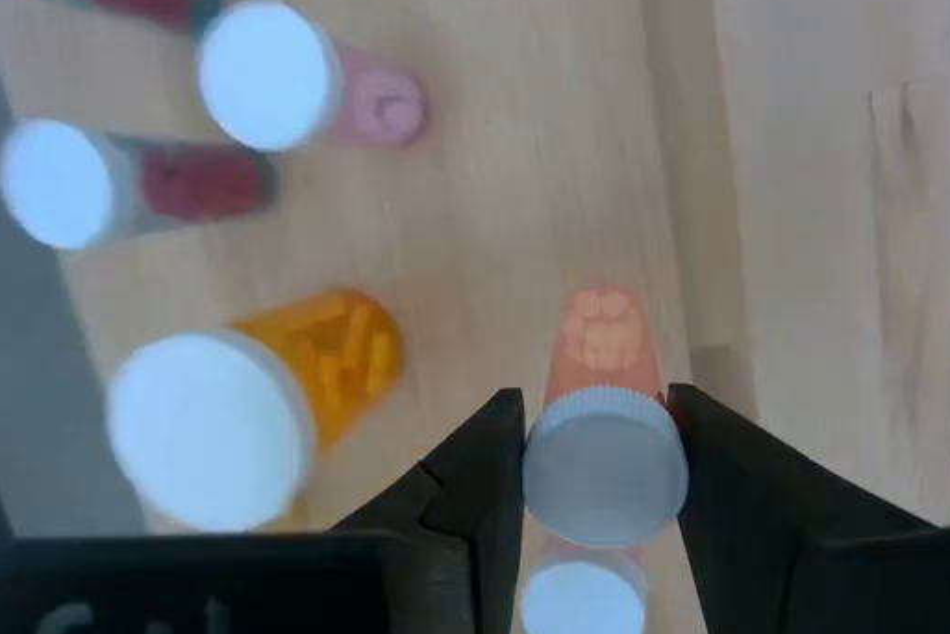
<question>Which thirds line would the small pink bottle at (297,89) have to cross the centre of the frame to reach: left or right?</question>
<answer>right</answer>
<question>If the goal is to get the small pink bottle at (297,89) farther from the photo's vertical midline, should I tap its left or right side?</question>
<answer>right</answer>
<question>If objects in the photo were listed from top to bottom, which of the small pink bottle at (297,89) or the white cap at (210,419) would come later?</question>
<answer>the white cap</answer>
